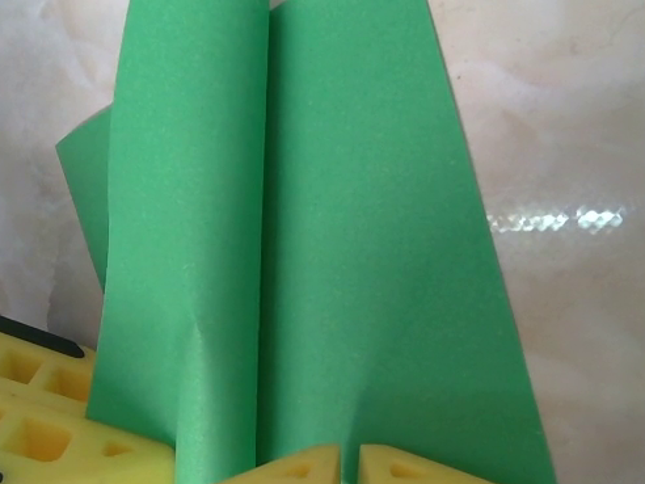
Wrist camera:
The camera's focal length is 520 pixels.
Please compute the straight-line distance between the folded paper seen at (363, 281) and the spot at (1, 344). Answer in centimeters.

8.3

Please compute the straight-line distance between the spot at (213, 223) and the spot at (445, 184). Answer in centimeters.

4.2

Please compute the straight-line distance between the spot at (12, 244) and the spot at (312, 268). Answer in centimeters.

10.3

